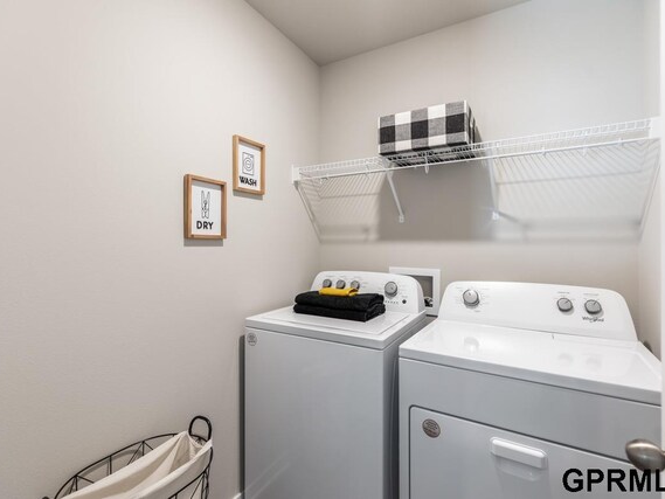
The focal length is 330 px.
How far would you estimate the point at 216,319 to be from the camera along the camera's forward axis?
1.45 meters

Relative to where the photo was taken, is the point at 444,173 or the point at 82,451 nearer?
the point at 82,451

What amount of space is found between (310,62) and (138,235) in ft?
5.27

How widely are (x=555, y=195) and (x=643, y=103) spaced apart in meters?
0.46

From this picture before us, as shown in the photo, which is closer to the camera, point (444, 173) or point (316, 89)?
point (444, 173)

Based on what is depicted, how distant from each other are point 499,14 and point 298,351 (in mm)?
1896

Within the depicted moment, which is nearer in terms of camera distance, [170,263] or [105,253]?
[105,253]

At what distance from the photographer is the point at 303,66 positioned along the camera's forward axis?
2048mm

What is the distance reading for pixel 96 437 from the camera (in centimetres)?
104

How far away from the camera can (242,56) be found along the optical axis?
5.17 ft

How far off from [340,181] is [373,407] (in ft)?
4.46

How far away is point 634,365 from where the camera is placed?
102 cm

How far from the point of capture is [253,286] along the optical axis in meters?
1.64

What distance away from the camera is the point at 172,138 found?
1263 mm

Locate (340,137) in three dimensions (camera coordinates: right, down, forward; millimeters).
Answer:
(51, -727, 2134)

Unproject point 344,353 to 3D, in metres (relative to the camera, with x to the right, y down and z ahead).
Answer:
(0.04, 0.39, 1.24)

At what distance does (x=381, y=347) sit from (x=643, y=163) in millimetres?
1332

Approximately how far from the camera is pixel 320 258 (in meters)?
2.22

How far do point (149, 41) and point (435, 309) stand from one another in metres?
1.74

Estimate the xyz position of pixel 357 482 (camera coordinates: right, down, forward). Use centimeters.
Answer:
(9, 86, 122)

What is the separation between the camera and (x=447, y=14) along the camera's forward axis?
5.57 feet

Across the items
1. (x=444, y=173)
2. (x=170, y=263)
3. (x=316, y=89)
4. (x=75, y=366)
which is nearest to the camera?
(x=75, y=366)

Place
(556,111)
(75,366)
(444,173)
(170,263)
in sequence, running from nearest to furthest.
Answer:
(75,366)
(170,263)
(556,111)
(444,173)
